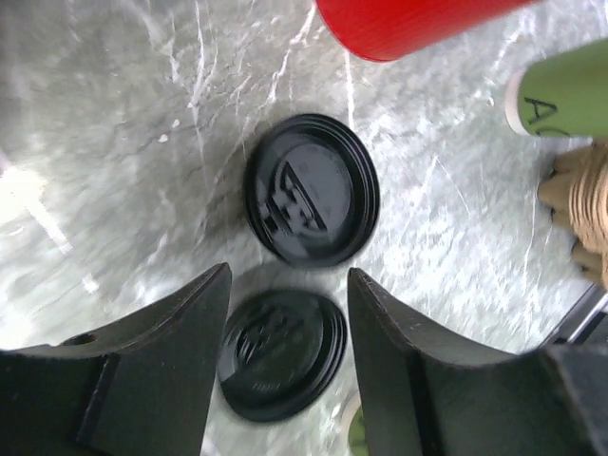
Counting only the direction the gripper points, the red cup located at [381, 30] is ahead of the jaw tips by 153 millimetres.
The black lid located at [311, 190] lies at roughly 231 millimetres from the camera.
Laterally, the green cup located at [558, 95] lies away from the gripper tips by 207 millimetres right.
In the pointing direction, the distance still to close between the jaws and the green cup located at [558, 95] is 190 millimetres.
